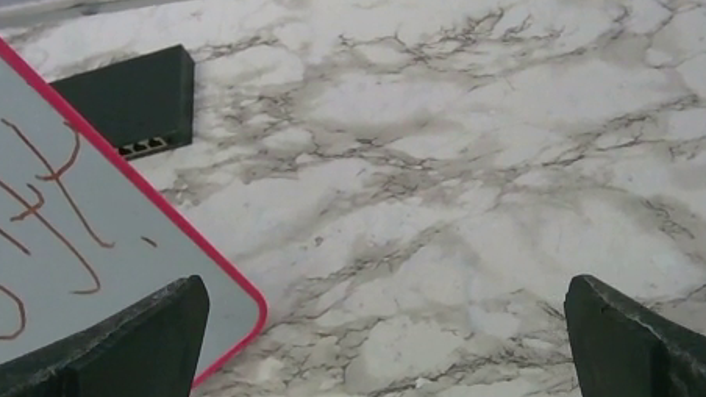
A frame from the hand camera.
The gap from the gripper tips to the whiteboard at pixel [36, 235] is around 25 centimetres.
